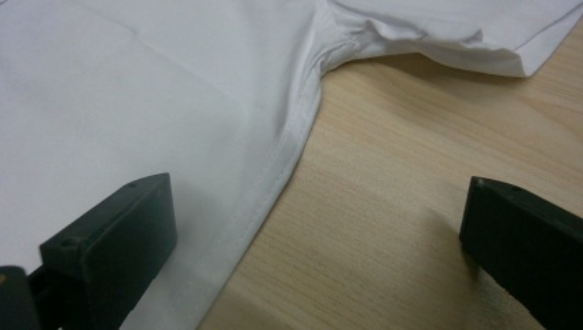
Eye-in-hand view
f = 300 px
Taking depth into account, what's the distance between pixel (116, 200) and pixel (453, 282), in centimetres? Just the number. 9.7
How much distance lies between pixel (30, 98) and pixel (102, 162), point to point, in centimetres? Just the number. 4.7
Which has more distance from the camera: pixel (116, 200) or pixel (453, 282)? pixel (453, 282)
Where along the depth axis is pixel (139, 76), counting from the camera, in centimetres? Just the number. 12.7
